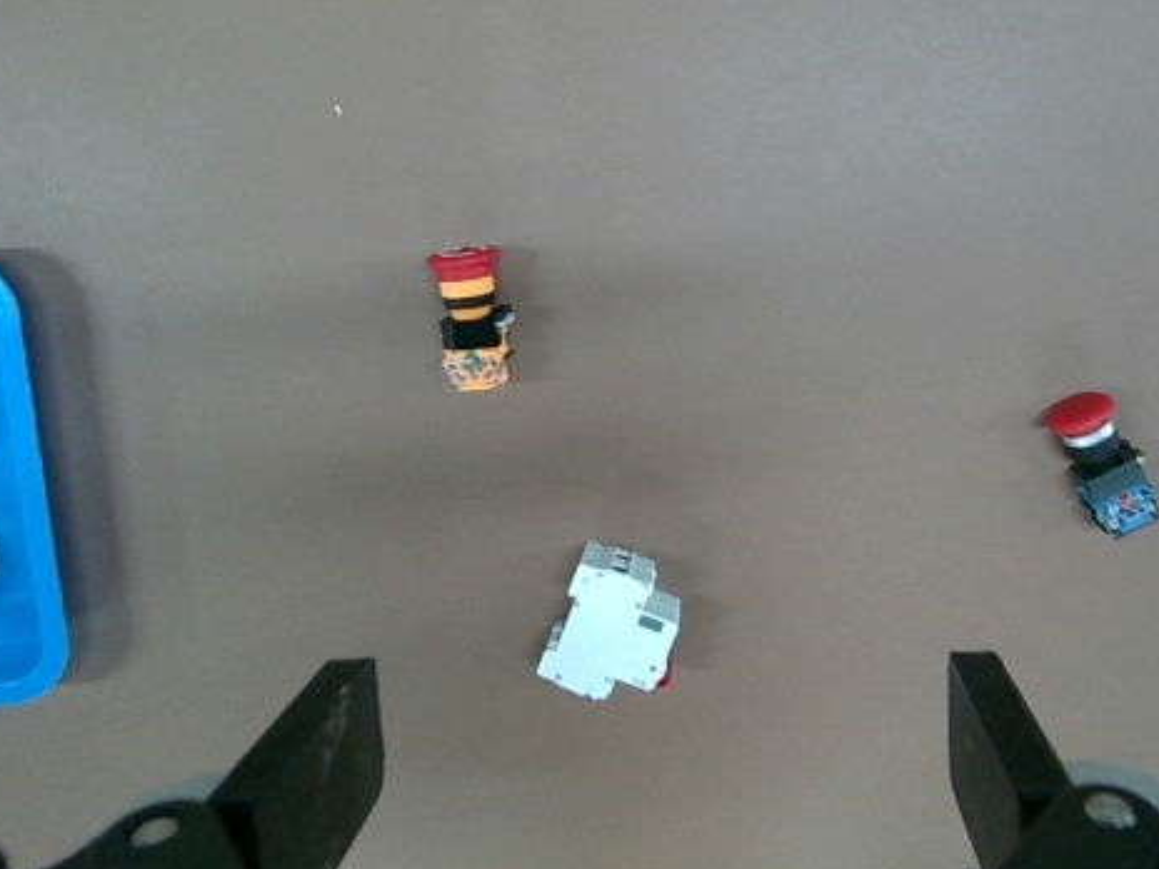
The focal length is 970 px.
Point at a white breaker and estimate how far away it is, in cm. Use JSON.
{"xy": [610, 625], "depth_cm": 54.6}
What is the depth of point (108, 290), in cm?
55.1
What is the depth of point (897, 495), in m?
0.57
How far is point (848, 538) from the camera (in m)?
0.57
